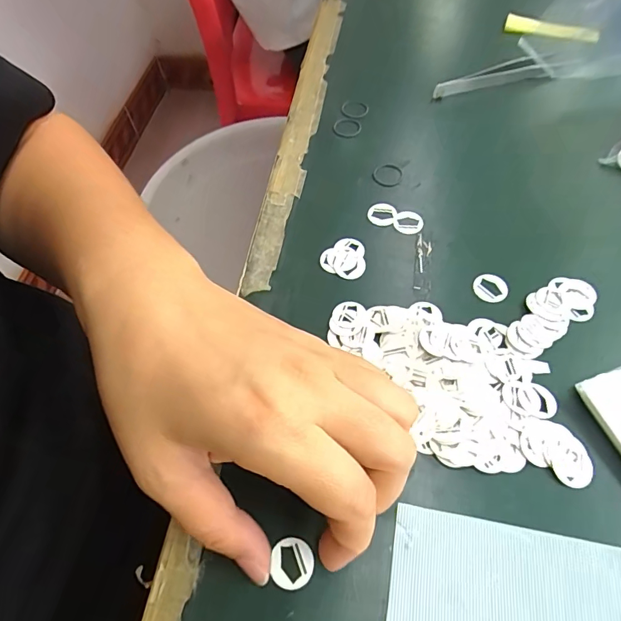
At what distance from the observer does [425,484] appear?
0.19m

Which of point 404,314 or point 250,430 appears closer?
point 250,430

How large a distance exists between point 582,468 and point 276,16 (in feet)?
2.77

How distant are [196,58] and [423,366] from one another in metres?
1.65

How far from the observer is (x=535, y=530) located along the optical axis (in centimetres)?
18.2

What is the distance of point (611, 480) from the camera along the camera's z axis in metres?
0.19

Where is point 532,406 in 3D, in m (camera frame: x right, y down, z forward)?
(0.106, 0.046, 0.207)

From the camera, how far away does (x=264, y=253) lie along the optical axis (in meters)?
0.26

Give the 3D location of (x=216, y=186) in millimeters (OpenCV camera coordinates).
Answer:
(-174, -229, 801)

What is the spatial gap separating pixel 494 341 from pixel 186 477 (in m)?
0.16

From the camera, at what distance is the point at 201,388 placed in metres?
0.14

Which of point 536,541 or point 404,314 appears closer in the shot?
point 536,541

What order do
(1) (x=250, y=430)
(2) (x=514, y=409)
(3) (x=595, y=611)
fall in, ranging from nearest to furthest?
(1) (x=250, y=430) → (3) (x=595, y=611) → (2) (x=514, y=409)

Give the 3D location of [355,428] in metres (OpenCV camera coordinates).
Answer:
(0.016, 0.041, 0.153)

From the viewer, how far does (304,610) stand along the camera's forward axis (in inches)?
6.76

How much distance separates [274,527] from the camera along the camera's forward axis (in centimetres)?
18.6

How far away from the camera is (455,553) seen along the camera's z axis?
0.18 m

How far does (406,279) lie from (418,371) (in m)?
0.06

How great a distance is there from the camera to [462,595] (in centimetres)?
17.2

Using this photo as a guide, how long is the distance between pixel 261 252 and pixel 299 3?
77.7 cm

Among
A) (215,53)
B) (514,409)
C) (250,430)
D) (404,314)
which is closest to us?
(250,430)

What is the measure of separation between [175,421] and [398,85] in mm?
544

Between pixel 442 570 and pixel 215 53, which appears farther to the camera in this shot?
pixel 215 53
